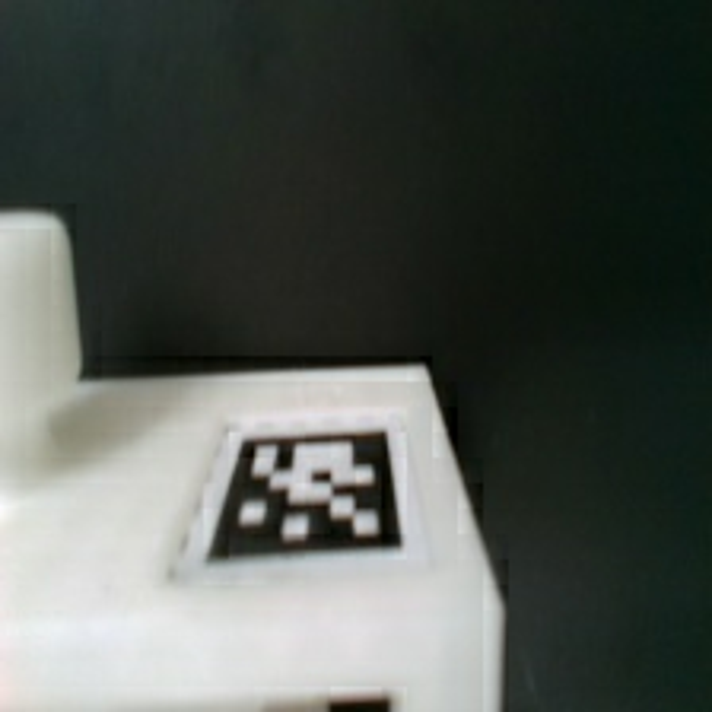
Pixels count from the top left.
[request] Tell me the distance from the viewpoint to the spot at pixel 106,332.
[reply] About 0.085 m from the camera.
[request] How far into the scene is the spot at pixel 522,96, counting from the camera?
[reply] Estimated at 0.084 m.
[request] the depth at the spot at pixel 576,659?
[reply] Approximately 0.102 m.
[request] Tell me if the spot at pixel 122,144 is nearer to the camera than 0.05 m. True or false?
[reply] False
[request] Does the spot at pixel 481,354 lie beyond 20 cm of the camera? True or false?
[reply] False
